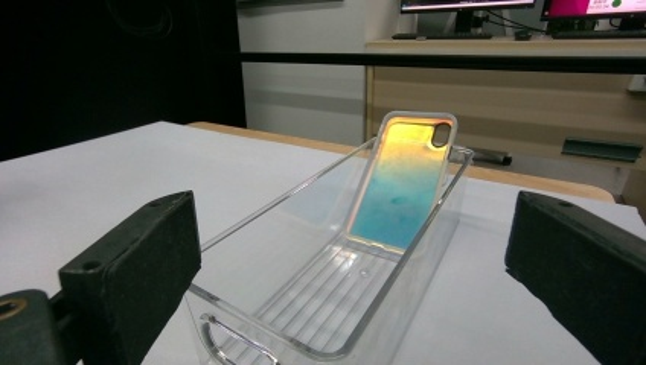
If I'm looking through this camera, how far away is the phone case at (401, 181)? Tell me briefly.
The phone case at (401, 181) lies at roughly 30.6 centimetres from the camera.

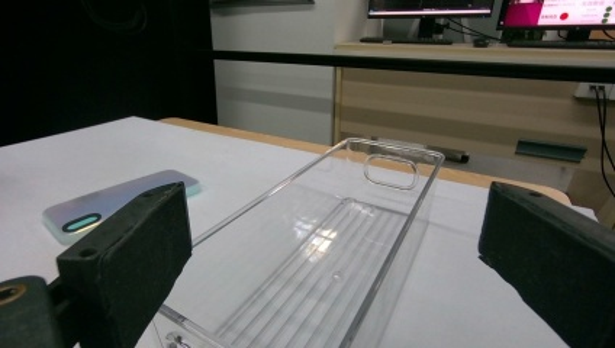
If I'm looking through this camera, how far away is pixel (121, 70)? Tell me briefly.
Pixel (121, 70) lies at roughly 138.4 centimetres from the camera.

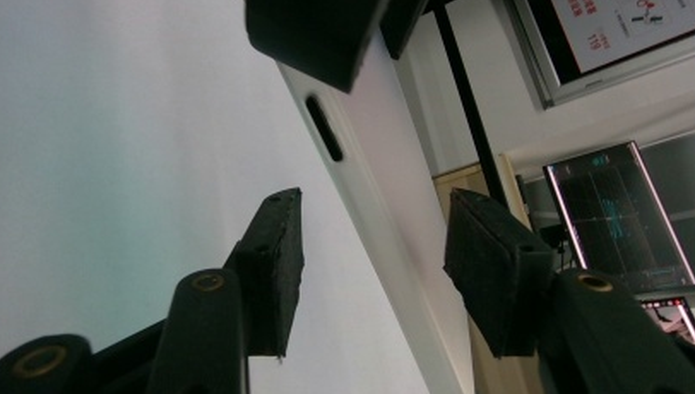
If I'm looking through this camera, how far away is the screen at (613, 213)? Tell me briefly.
The screen at (613, 213) lies at roughly 152.0 centimetres from the camera.

